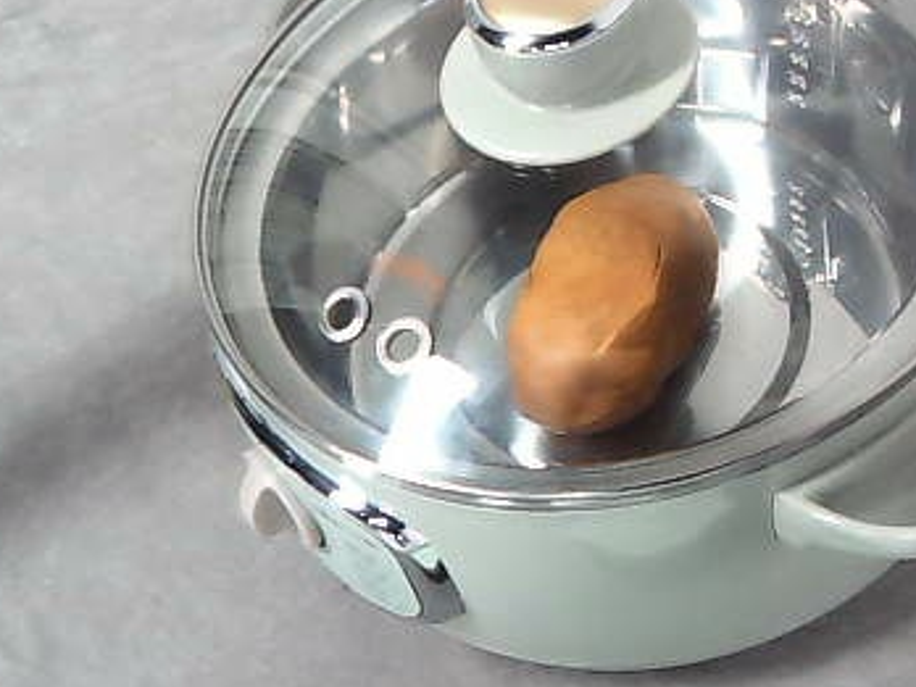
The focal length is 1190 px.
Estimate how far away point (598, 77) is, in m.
0.307
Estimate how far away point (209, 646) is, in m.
0.462
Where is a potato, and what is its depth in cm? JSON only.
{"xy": [611, 314], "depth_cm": 36.3}
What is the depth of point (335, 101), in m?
0.415
